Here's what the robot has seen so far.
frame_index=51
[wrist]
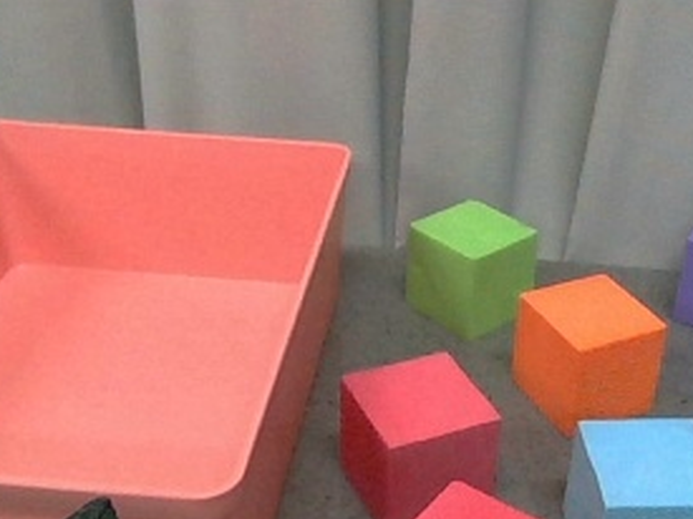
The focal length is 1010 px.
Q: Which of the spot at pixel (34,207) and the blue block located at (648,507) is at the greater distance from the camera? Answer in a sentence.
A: Of the spot at pixel (34,207) and the blue block located at (648,507), the one with the larger depth is the spot at pixel (34,207).
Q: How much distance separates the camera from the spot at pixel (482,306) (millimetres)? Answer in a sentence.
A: From where the picture was taken, the spot at pixel (482,306) is about 629mm away.
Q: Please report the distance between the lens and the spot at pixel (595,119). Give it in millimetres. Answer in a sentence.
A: Looking through the camera, the spot at pixel (595,119) is about 672mm away.
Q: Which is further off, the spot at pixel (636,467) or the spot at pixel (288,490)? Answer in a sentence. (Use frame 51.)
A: Looking at the spot at pixel (636,467) and the spot at pixel (288,490), the one further back is the spot at pixel (288,490).
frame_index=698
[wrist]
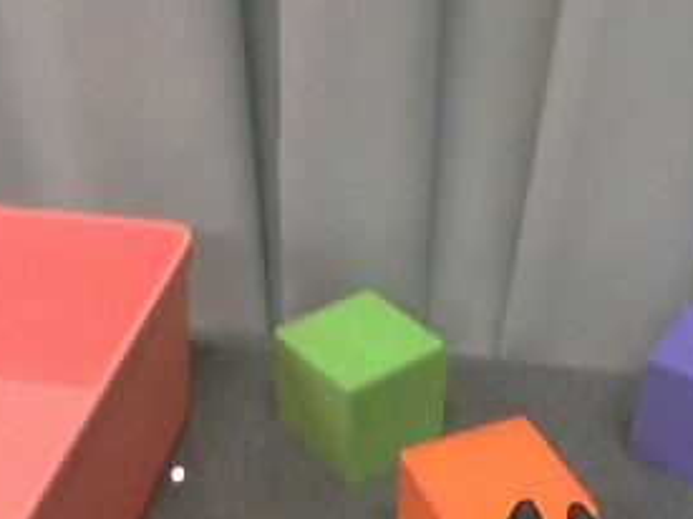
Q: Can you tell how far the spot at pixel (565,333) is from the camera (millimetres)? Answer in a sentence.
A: The camera sees the spot at pixel (565,333) at a depth of 550mm.
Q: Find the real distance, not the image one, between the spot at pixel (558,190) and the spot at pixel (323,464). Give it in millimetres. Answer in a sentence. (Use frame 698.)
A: The 3D distance between the spot at pixel (558,190) and the spot at pixel (323,464) comes to 181mm.
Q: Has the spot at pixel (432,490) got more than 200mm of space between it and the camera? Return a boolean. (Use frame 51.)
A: True
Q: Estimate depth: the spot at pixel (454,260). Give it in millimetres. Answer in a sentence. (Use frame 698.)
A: Measured from the camera, the spot at pixel (454,260) is 563mm away.
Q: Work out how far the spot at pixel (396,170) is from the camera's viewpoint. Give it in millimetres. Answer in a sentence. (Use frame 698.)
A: The image puts the spot at pixel (396,170) at a depth of 524mm.
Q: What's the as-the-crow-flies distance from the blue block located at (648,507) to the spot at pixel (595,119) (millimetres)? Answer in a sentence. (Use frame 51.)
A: A straight line from the blue block located at (648,507) to the spot at pixel (595,119) would be 329mm long.
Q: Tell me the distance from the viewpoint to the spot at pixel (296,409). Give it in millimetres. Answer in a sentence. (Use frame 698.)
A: From where the picture was taken, the spot at pixel (296,409) is about 497mm away.
